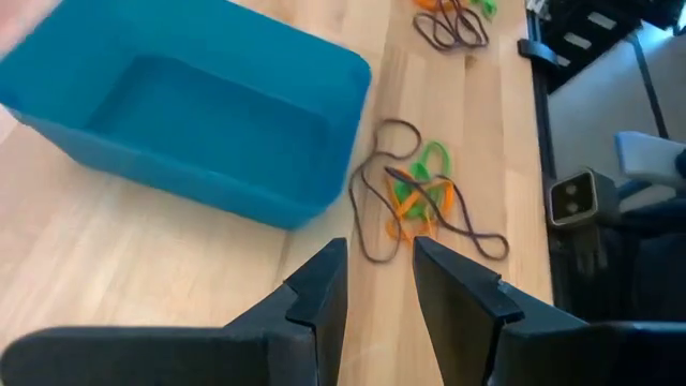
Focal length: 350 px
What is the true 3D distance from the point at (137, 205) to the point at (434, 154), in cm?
Somewhere around 24.1 centimeters.
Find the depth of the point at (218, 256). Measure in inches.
Looks like 8.9 inches.
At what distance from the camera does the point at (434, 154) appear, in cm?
It's 32.0 centimeters away.
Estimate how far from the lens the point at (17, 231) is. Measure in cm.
Depth: 19.8 centimeters.
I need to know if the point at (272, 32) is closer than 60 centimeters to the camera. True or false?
true
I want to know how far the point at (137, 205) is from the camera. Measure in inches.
Around 8.8 inches.
